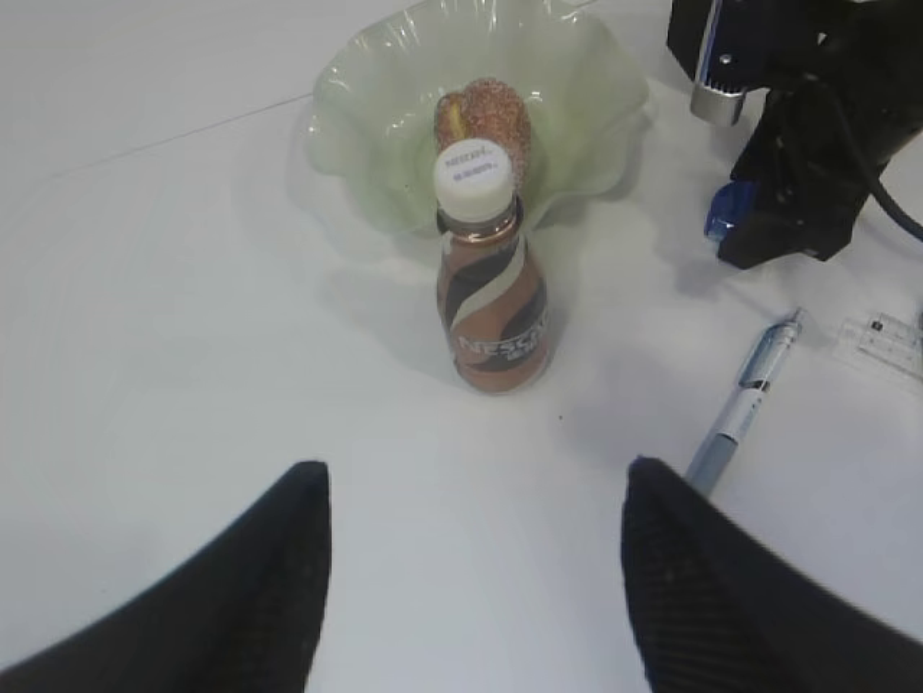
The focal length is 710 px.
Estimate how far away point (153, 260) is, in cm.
48.7
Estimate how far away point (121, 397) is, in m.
0.436
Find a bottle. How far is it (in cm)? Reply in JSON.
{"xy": [492, 296], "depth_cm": 32.4}
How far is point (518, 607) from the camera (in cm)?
34.9
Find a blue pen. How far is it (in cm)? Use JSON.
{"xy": [767, 360], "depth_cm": 39.0}
